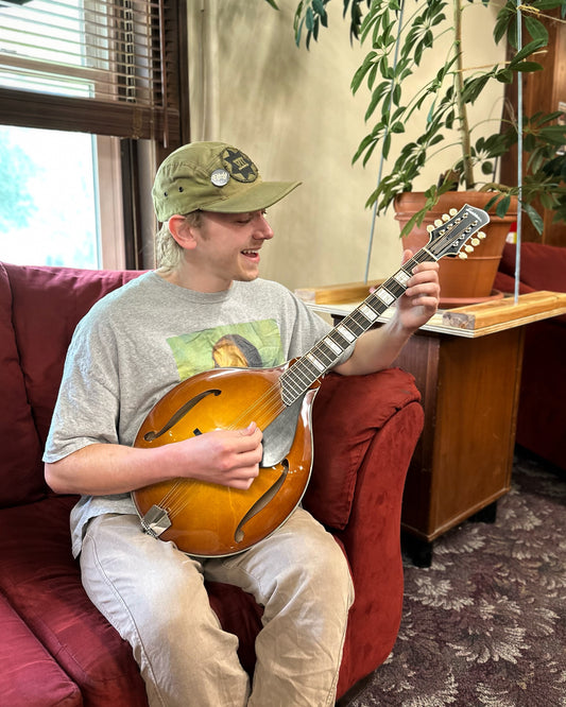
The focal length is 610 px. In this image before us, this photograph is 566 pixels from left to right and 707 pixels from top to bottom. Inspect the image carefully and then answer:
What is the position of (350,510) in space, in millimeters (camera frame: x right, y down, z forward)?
(135, 310, 1215)

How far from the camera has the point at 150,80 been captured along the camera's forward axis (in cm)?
178

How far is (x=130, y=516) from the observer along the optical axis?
3.68 feet

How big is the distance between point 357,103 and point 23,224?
4.34 ft

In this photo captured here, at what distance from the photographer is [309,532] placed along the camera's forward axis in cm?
112

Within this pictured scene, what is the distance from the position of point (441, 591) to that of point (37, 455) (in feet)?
3.65

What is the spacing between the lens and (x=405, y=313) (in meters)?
1.23

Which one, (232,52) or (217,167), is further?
(232,52)

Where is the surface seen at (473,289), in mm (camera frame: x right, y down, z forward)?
(546, -185, 1763)

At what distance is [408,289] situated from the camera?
46.0 inches

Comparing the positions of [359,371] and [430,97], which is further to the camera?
[430,97]

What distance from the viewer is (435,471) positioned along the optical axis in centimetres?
173

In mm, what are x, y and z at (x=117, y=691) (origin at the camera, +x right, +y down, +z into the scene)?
(-240, 490, 889)

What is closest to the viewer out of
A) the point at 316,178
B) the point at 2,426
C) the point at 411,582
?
the point at 2,426

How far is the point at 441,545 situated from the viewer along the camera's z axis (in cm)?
192

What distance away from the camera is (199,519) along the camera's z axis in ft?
3.45

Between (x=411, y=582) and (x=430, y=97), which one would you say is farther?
(x=430, y=97)

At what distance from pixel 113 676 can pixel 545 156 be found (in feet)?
5.82

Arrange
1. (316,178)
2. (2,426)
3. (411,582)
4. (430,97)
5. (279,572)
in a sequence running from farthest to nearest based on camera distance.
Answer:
(430,97) → (316,178) → (411,582) → (2,426) → (279,572)

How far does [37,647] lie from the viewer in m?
0.92

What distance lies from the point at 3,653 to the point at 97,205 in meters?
1.37

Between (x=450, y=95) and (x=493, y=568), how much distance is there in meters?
1.37

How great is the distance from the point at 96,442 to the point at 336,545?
0.47 meters
